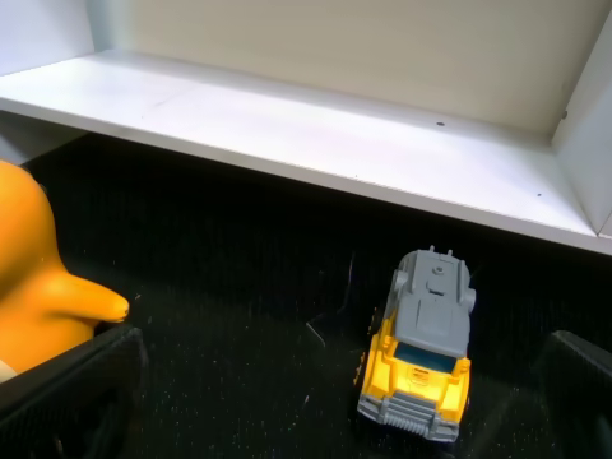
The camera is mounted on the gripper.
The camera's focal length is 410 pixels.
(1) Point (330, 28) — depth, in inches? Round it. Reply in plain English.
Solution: Depth: 17 inches.
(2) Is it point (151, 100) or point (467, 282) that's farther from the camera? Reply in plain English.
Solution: My answer is point (151, 100).
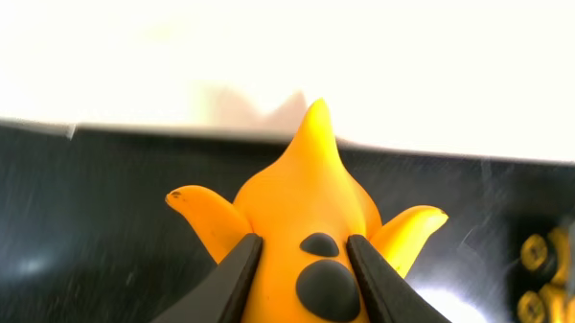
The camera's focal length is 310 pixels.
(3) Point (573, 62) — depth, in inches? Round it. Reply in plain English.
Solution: Depth: 10 inches.
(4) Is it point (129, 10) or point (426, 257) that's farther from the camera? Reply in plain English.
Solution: My answer is point (426, 257).
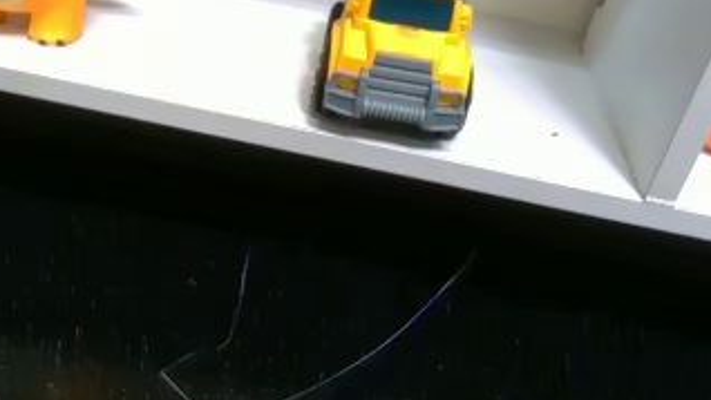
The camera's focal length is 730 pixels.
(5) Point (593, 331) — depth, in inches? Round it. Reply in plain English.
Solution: Depth: 14 inches.
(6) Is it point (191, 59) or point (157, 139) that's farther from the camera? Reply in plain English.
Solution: My answer is point (157, 139).
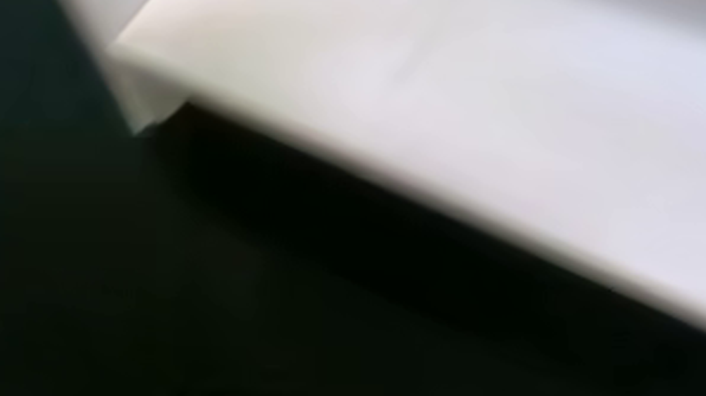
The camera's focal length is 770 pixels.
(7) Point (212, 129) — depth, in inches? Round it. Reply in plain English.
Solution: Depth: 20 inches.
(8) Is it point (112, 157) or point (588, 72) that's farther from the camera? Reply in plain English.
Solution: My answer is point (112, 157).
